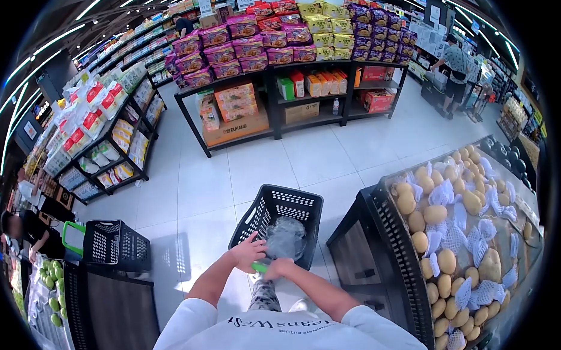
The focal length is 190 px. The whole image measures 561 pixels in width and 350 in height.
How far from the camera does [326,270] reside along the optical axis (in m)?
1.249

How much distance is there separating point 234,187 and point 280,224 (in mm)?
618

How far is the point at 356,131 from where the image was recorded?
193.4 cm

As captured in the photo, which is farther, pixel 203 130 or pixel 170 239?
pixel 203 130

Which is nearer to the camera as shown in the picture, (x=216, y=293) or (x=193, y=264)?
(x=216, y=293)

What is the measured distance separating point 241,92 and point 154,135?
167.3cm

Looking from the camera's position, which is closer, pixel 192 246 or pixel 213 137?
pixel 192 246

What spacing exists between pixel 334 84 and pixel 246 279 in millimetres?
1863

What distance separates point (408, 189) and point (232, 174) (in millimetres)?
1569

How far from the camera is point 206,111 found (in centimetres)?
150.2

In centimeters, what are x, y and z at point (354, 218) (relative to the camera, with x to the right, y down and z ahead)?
(33.1, 18.8, 76.5)

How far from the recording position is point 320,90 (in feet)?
5.158

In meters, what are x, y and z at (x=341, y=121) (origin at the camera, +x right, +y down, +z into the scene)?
(0.704, -0.618, 1.999)

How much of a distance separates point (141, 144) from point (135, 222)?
0.974 metres

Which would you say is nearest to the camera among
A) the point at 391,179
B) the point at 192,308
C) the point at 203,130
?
the point at 192,308

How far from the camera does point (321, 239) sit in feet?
4.392

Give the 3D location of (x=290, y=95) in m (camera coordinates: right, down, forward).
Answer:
(0.093, -0.719, 1.566)

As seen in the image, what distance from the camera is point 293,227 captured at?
4.305ft

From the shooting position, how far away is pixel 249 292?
44.38 inches

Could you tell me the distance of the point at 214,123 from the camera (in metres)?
1.600

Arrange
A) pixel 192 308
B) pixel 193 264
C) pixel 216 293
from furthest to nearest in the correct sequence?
1. pixel 193 264
2. pixel 216 293
3. pixel 192 308

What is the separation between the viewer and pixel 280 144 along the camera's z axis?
6.404 feet

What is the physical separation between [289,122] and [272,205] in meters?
0.960
